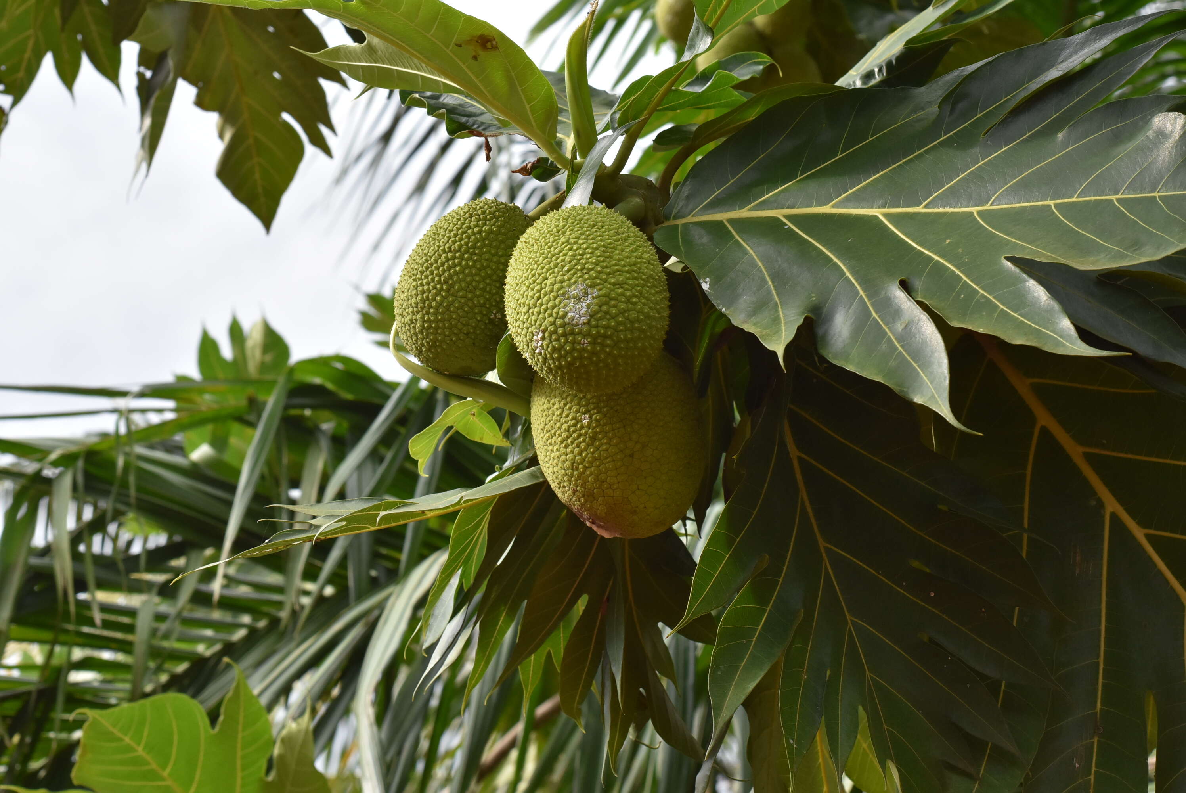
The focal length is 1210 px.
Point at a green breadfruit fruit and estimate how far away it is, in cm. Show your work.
Location: (587, 299)
Edges: (568, 207), (606, 392)
Size in the image = √((606 − 568)² + (392 − 207)²) = 189 px
Actual size ≈ 14.0 cm
Distance = focal length × actual size ÷ size in the image = 1210 × 14.0 ÷ 189 = 89.6 cm
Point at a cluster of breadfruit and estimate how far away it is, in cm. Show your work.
Location: (568, 350)
Edges: (457, 208), (687, 509)
Size in the image = √((687 − 457)² + (509 − 208)²) = 379 px
Actual size ≈ 29.4 cm
Distance = focal length × actual size ÷ size in the image = 1210 × 29.4 ÷ 379 = 93.9 cm
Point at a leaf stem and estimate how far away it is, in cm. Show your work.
Location: (464, 385)
Edges: (391, 354), (530, 411)
Size in the image = √((530 − 391)² + (411 − 354)²) = 150 px
Actual size ≈ 12.6 cm
Distance = focal length × actual size ÷ size in the image = 1210 × 12.6 ÷ 150 = 101.6 cm
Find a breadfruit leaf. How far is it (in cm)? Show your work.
Location: (378, 513)
Edges: (183, 573), (542, 477)
Size in the image = √((542 − 183)² + (573 − 477)²) = 372 px
Actual size ≈ 29.8 cm
Distance = focal length × actual size ÷ size in the image = 1210 × 29.8 ÷ 372 = 96.9 cm
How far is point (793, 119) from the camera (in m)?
0.97
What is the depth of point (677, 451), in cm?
94.7
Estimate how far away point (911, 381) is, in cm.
80.3
